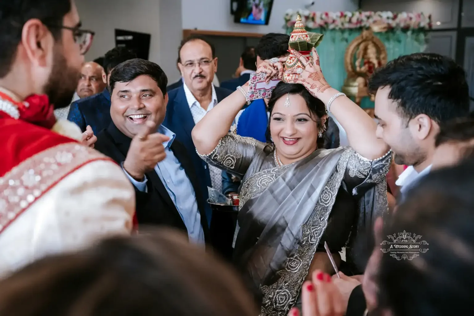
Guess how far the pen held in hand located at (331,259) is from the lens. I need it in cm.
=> 176.6 centimeters.
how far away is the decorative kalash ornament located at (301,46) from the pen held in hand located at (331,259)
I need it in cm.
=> 59.1 centimeters.
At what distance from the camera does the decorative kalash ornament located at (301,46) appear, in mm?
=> 1880 millimeters.
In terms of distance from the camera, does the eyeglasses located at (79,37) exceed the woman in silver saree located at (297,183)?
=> No.
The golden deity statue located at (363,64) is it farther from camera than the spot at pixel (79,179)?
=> Yes.
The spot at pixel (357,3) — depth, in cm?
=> 688.0 centimeters.
